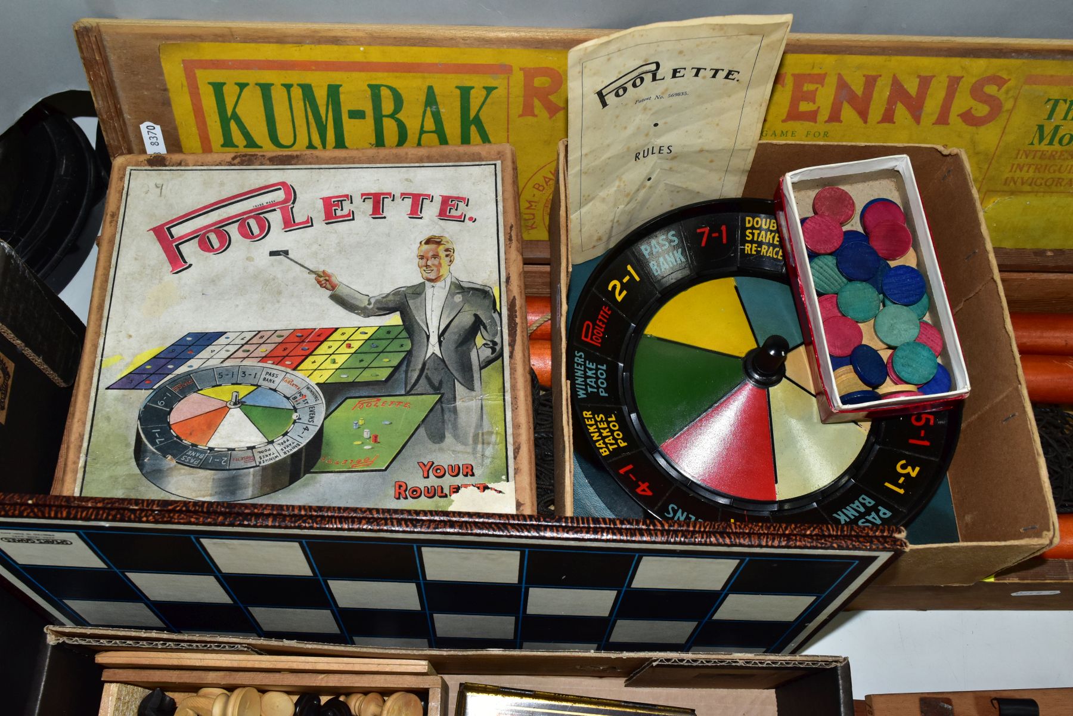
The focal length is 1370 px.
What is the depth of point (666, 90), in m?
0.733
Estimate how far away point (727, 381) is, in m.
0.777
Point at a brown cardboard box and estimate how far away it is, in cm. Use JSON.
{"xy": [989, 357], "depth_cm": 77.8}
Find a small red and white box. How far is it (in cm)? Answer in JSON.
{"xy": [833, 281], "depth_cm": 77.8}
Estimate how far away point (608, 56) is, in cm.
70.1
